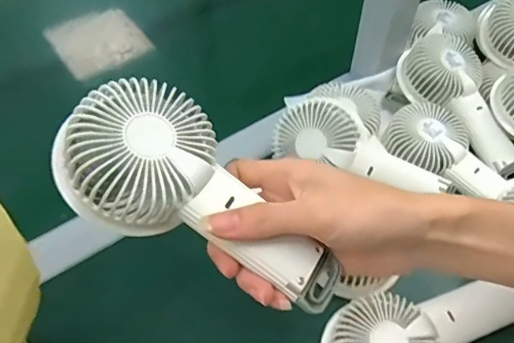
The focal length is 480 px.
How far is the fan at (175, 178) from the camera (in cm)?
28.2
